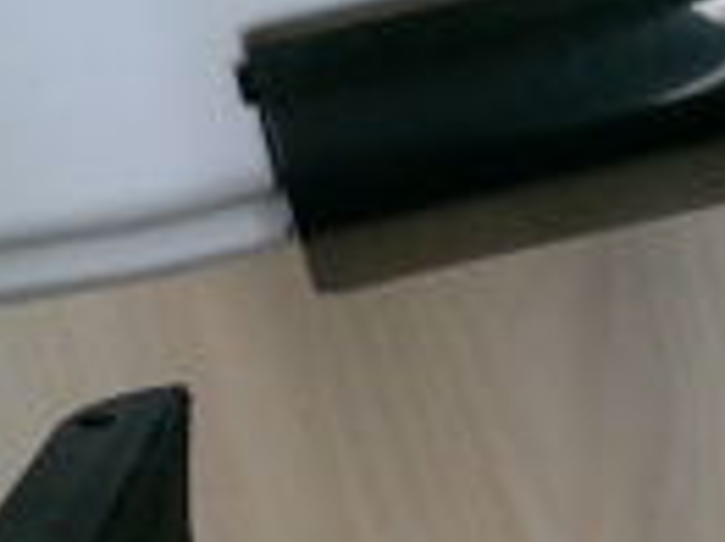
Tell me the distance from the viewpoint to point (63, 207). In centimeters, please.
13.2 centimeters.

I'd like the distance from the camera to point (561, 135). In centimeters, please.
13.3 centimeters.

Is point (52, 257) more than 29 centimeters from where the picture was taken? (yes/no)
No.

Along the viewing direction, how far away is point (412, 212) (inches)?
5.3 inches.

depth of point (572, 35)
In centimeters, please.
13.2 centimeters.

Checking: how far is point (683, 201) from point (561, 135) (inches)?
1.1 inches.

